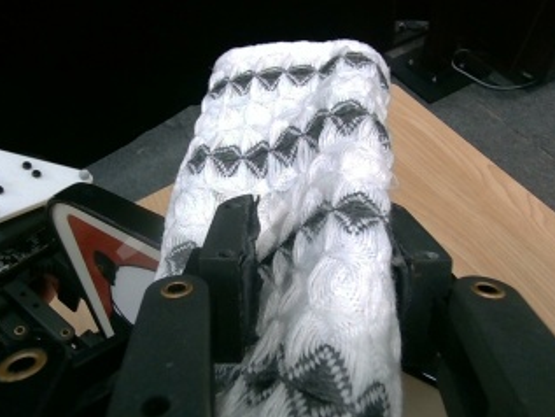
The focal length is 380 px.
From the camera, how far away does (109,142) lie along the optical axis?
4.388ft

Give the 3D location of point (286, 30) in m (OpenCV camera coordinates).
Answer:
(0.031, -0.613, 1.307)

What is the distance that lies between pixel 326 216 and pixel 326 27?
1.428 m

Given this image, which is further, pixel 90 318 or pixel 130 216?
pixel 90 318

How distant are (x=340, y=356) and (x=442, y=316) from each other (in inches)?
0.91

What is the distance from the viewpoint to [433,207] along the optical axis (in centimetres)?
45.5

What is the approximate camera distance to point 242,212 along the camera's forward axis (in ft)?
0.301

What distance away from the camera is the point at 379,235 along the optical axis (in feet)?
0.259

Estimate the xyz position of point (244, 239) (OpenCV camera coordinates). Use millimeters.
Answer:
(-7, 7, 81)

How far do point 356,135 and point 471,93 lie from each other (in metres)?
1.570

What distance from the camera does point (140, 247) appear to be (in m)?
0.147

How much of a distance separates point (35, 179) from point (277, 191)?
0.151 m

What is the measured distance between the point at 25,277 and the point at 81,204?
99mm

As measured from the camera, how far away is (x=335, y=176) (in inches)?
3.44

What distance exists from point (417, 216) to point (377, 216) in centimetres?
39.9

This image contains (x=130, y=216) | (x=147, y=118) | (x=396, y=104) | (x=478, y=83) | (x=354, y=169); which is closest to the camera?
(x=354, y=169)

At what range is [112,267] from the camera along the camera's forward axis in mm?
161

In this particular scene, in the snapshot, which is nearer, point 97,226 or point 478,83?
point 97,226

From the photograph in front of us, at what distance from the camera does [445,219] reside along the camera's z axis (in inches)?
17.45

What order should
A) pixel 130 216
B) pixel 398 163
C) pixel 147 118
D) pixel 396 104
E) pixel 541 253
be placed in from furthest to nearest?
pixel 147 118 > pixel 396 104 > pixel 398 163 > pixel 541 253 > pixel 130 216

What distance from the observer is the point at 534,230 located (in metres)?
0.419

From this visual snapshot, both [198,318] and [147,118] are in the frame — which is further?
[147,118]

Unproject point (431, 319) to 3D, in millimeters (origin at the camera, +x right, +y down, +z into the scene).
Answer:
(32, 23, 78)
